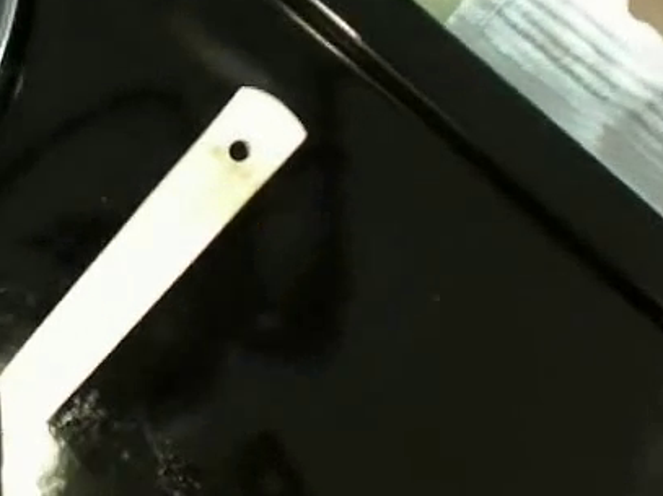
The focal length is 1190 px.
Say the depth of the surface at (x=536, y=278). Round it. Roughly 41 centimeters
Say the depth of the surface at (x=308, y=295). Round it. Roughly 40 centimeters
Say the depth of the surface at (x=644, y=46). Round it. Roughly 48 centimeters
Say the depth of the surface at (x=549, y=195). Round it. Roughly 41 centimeters
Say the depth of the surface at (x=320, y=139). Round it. Roughly 40 centimeters
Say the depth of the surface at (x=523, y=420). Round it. Roughly 41 centimeters
